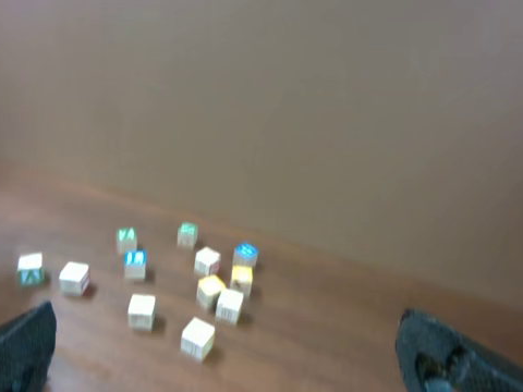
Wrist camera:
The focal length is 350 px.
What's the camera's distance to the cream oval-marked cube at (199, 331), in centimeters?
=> 42.0
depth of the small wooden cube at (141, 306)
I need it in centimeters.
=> 44.6
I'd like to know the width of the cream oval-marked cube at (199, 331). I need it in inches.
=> 1.5
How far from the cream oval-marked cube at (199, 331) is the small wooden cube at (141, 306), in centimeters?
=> 8.3
